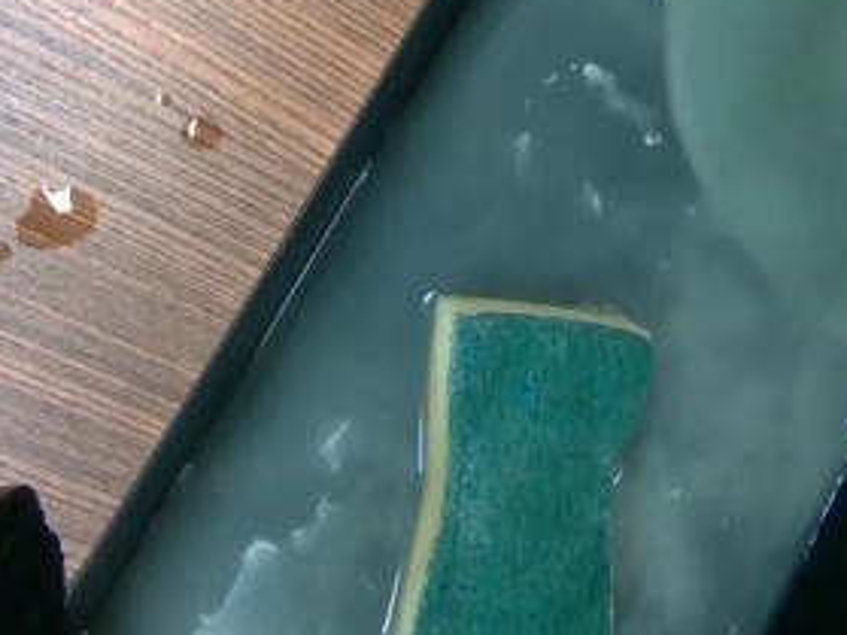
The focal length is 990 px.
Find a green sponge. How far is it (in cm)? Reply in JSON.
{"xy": [538, 372], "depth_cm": 24.9}
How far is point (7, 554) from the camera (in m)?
0.088
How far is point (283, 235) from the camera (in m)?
0.267
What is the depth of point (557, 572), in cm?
24.7
